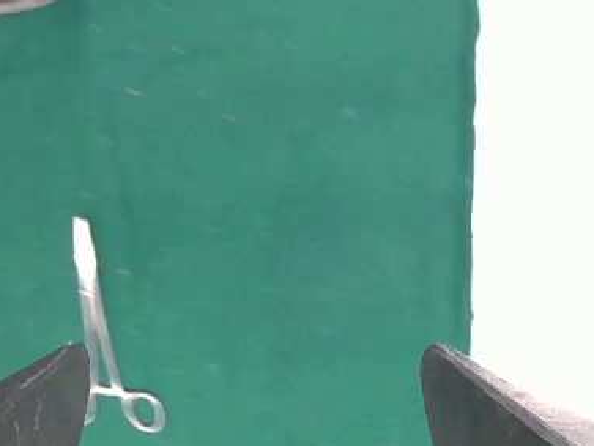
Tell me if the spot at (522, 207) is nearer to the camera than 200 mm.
no

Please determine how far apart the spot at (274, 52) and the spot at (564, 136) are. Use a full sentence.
The straight-line distance between the spot at (274, 52) and the spot at (564, 136) is 140 mm.

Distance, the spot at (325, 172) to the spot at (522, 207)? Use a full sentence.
The Euclidean distance from the spot at (325, 172) to the spot at (522, 207) measures 97 mm.

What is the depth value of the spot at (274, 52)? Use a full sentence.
The spot at (274, 52) has a depth from the camera of 302 mm.

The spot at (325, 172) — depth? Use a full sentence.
Seen from the camera, the spot at (325, 172) lies at a depth of 314 mm.

